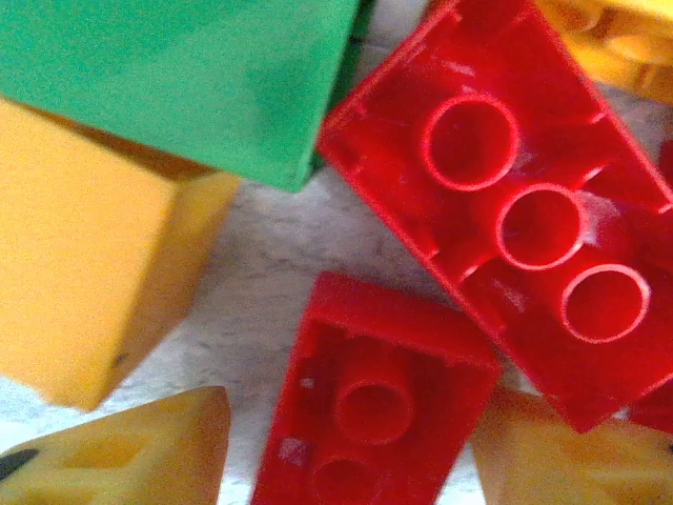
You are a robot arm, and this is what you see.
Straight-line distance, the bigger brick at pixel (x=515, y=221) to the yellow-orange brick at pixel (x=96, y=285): 2.6 in.
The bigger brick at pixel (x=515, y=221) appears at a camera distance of 2.9 in.
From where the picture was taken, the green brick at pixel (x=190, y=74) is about 1.8 in away.
